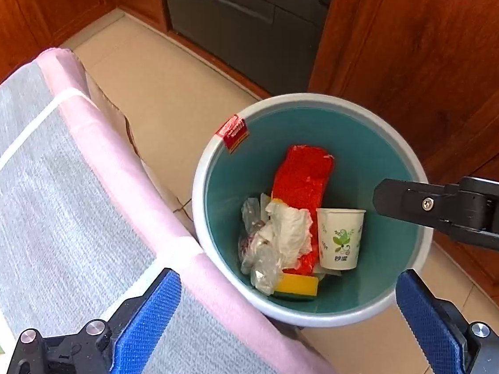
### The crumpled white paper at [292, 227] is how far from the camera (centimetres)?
34.9 cm

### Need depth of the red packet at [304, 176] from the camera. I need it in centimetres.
37.5 cm

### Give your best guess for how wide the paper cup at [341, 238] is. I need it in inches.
2.2 in

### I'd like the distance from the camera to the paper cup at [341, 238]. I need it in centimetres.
34.3 cm

